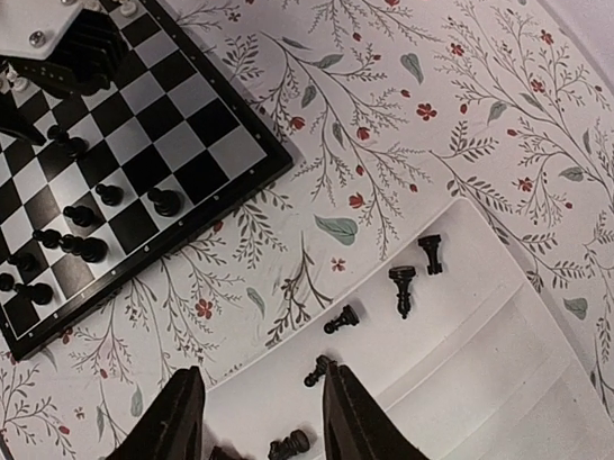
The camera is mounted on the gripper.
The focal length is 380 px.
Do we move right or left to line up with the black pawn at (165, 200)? left
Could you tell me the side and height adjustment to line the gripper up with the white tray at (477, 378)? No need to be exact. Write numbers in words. one hundred sixty-four millimetres to the right, then one hundred forty millimetres down
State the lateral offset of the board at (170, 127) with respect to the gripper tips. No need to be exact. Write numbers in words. sixty-eight millimetres to the left
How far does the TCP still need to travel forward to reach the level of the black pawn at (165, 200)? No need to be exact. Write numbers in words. one hundred seventy-six millimetres
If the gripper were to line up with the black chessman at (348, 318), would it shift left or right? right
